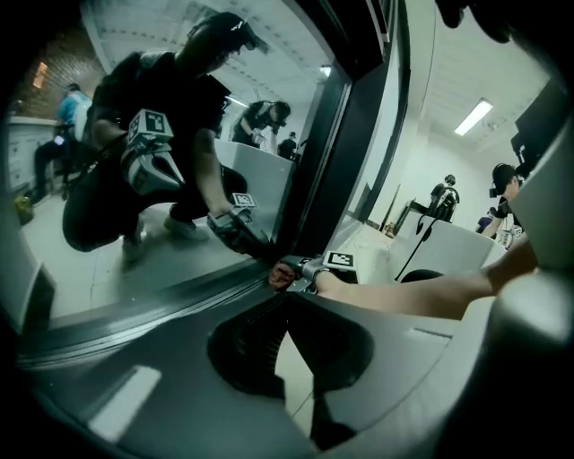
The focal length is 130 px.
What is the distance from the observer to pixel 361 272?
88.8 centimetres

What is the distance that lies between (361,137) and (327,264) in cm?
33.3

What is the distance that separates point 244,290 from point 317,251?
0.835 feet

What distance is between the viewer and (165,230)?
2.068 feet

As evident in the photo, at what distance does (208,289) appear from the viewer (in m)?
0.305

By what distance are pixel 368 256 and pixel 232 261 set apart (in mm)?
1141

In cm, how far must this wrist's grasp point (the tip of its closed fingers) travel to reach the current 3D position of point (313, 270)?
14.4

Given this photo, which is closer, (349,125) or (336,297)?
(336,297)

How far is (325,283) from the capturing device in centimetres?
22.5

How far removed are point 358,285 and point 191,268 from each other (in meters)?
0.641

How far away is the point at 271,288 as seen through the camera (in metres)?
0.387

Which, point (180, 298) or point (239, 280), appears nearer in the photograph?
point (180, 298)

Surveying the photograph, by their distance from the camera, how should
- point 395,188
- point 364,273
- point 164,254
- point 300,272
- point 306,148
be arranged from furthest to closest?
1. point 395,188
2. point 364,273
3. point 164,254
4. point 306,148
5. point 300,272

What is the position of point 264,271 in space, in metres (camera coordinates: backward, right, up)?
(-0.433, -0.078, -0.146)

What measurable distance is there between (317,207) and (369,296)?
0.287m

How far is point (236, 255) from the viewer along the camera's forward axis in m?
0.697

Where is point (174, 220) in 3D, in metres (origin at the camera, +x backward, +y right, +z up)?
(-0.612, -0.617, 0.040)

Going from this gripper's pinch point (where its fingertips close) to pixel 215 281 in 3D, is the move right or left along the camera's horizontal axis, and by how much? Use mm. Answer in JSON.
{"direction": "left", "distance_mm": 206}

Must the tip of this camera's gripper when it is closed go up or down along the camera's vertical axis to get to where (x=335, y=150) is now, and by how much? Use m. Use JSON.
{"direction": "up", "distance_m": 0.271}

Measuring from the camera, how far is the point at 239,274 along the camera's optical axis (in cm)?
38.6

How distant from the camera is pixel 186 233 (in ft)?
2.158

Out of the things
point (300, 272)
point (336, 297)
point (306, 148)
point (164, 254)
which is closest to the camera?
point (336, 297)

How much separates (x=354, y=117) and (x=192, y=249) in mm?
856

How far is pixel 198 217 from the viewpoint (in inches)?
26.11

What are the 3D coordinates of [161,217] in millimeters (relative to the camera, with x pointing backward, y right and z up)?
(-681, -804, 64)

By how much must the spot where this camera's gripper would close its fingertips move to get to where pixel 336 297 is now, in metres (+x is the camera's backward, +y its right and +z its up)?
(-0.090, 0.072, -0.061)

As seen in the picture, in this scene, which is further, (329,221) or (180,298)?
(329,221)
